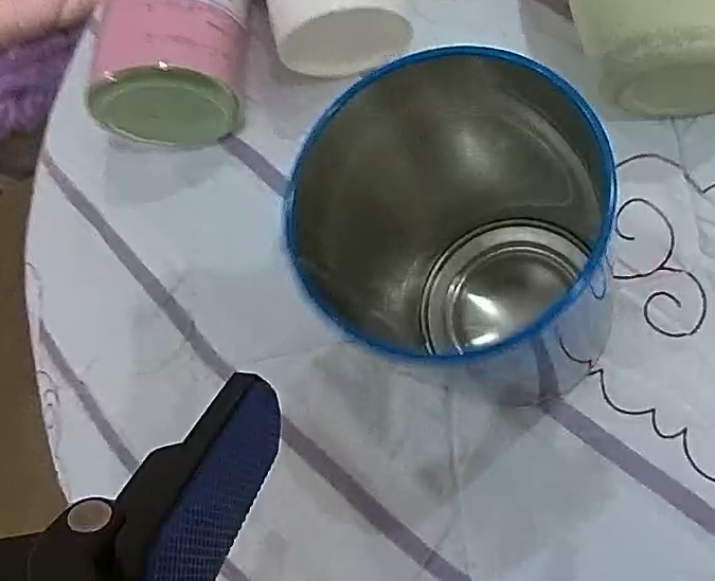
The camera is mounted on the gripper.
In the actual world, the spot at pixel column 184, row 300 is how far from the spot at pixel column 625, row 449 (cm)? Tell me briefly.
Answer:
I get 17.6cm.
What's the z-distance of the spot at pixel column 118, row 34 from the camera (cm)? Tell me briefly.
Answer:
Close to 22.7cm.
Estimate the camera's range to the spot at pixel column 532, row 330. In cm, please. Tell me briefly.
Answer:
That's 11.1cm.
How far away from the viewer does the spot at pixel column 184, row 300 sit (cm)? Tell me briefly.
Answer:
Its depth is about 26.3cm.
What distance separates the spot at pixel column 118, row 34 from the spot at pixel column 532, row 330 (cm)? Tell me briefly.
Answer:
About 19.8cm, straight-line.
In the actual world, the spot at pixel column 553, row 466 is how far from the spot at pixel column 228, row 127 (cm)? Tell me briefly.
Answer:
Around 18.2cm.
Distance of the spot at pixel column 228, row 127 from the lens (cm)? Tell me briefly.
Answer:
Roughly 26.5cm from the viewpoint.
